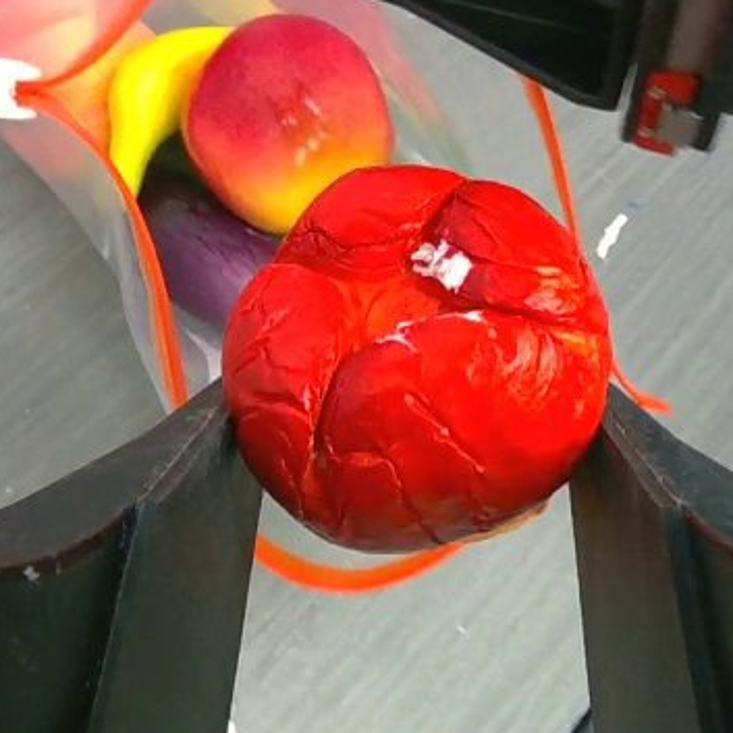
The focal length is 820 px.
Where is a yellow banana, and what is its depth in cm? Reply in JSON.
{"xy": [156, 100], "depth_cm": 30.2}
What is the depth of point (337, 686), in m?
0.352
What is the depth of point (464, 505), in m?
0.109
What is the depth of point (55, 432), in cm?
34.5
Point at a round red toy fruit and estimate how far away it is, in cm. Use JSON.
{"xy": [418, 358], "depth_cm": 10.8}
